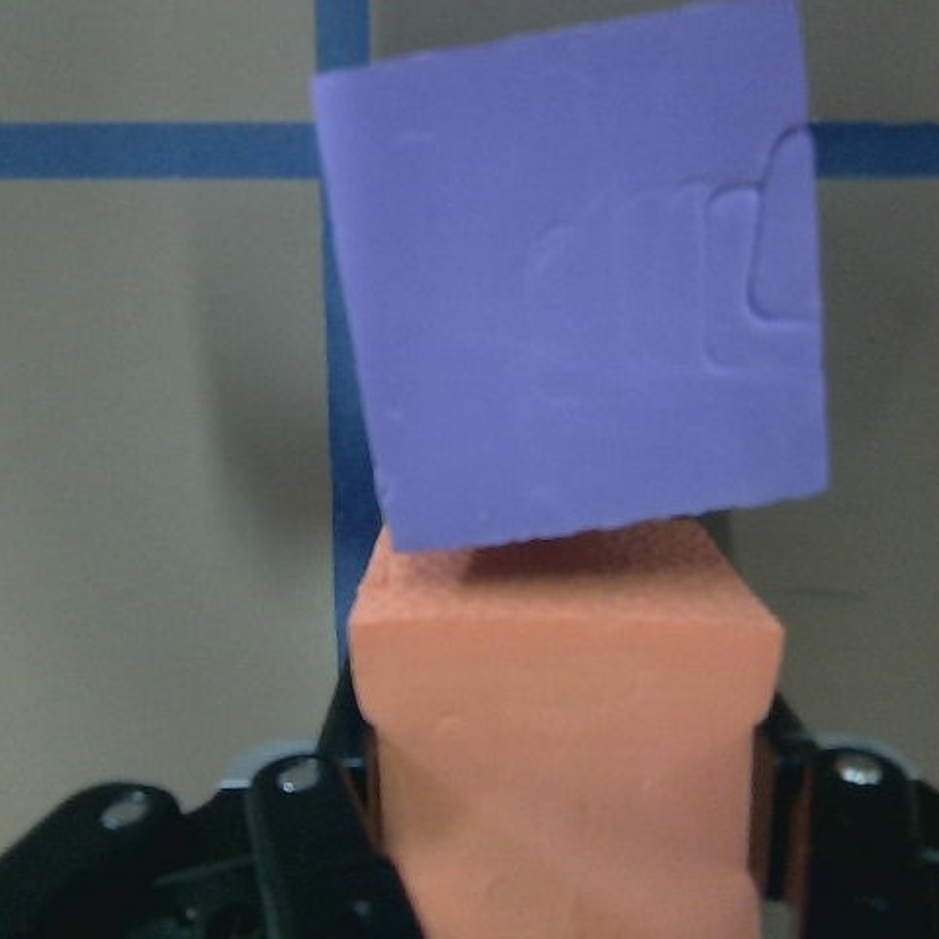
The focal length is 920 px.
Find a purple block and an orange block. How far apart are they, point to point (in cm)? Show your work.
Purple block: pixel (574, 210), depth: about 10.9 cm
Orange block: pixel (566, 693), depth: about 12.0 cm
Gap in the image plane: about 6.0 cm
Depth gap = 12.0 - 10.9 = 1.1 cm
Distance = sqrt(gap in the image plane^2 + depth gap^2) = sqrt(6.0^2 + 1.1^2) = 6.1 cm
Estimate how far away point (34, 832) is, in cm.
9.9
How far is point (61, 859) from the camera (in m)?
0.09
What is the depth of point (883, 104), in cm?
16.8
